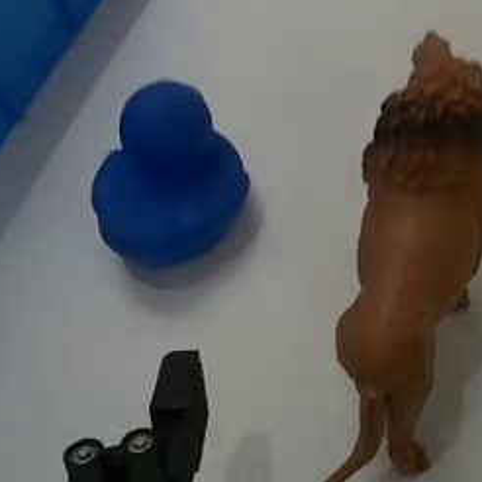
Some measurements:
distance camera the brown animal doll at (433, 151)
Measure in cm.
Seen from the camera, the brown animal doll at (433, 151) lies at a depth of 17.6 cm.
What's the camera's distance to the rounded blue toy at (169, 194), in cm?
The rounded blue toy at (169, 194) has a depth from the camera of 22.0 cm.
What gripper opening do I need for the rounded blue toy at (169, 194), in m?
For the rounded blue toy at (169, 194), the width is 0.042 m.
